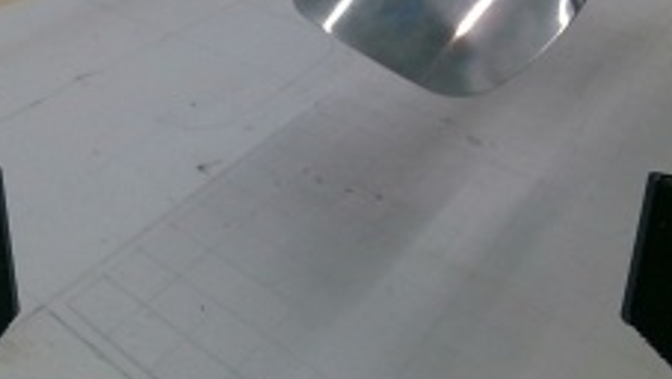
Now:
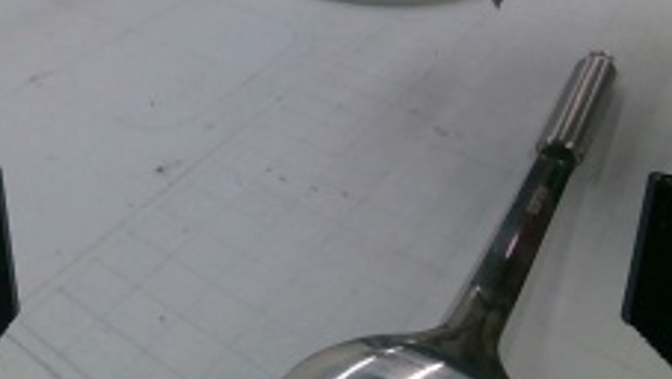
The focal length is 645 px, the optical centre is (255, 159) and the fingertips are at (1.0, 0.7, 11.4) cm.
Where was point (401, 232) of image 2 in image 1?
[434, 235]
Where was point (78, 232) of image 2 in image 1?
[122, 223]
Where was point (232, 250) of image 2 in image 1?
[270, 245]
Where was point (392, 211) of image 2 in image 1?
[425, 215]
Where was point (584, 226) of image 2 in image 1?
[617, 236]
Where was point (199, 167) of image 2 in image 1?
[238, 166]
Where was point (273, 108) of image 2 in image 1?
[311, 112]
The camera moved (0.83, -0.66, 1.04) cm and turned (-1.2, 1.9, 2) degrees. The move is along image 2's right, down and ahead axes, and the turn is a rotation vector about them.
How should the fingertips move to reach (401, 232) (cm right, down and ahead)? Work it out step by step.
In image 1: (434, 235)
Lens distortion: small
Corrected for the turn = (434, 235) rotated by (1.2, -1.9, -2) degrees = (413, 215)
Disparity in y = 215 - 232 = -17 px
Pixels from centre = 215 - 159 = 56 px
Depth = (focal length * move down - pixels from centre * move ahead) / disparity = (645 * (-0.66) - 56 * 1.04) / (-17) = (-425.7 - 58.24) / (-17) = -483.94 / (-17) = 28.5 cm
Right of the camera = (x - centre x) * depth / focal length = (401 - 255) * 28.5 / 645 = 6.5 cm
Down from the camera = (y - centre y) * depth / focal length = (232 - 159) * 28.5 / 645 = 3.2 cm
Offset = (right, down, depth) - fingertips = (6.5, 3.2, 28.5) - (1.0, 0.7, 11.4) = (5.5, 2.5, 17.1) cm
Is that point where the fingertips would close? no
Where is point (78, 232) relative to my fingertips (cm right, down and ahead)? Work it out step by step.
In image 1: (122, 223)
Lens distortion: small
Corrected for the turn = (122, 223) rotated by (1.2, -1.9, -2) degrees = (102, 215)
Disparity in x = 102 - 78 = 24 px
Pixels from centre = 102 - 255 = -153 px
Depth = (focal length * move right - pixels from centre * move ahead) / disparity = (645 * 0.83 - (-153) * 1.04) / 24 = (535.35 - (-159.12)) / 24 = 694.47 / 24 = 28.9 cm
Right of the camera = (x - centre x) * depth / focal length = (78 - 255) * 28.9 / 645 = -7.9 cm
Down from the camera = (y - centre y) * depth / focal length = (232 - 159) * 28.9 / 645 = 3.3 cm
Offset = (right, down, depth) - fingertips = (-7.9, 3.3, 28.9) - (1.0, 0.7, 11.4) = (-8.9, 2.6, 17.5) cm
Is that point where the fingertips would close? no
